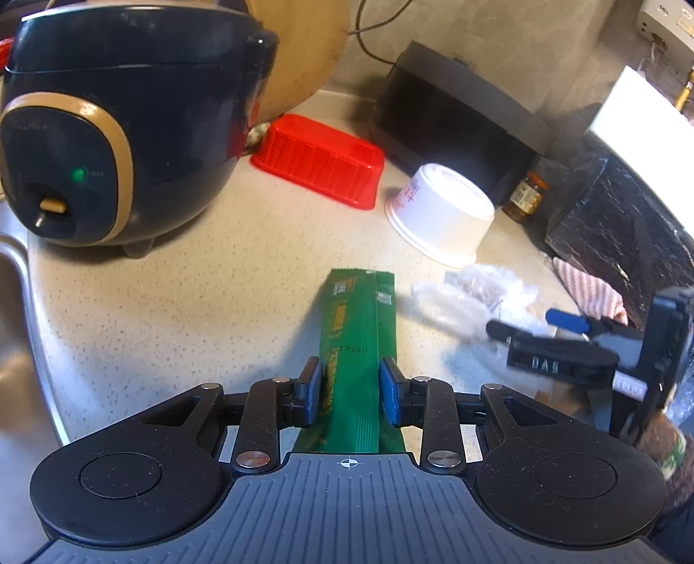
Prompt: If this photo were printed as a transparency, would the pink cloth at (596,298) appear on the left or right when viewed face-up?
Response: Right.

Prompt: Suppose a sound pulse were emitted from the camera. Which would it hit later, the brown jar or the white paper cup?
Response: The brown jar.

